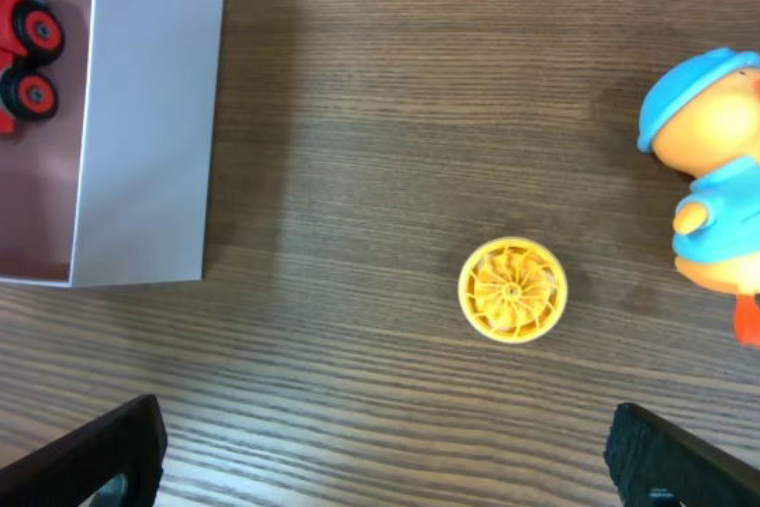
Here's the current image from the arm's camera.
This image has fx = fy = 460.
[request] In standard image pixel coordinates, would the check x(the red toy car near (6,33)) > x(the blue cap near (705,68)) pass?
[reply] no
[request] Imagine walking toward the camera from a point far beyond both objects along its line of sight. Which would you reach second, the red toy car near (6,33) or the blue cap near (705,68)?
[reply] the blue cap
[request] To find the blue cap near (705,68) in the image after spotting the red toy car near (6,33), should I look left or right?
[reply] right
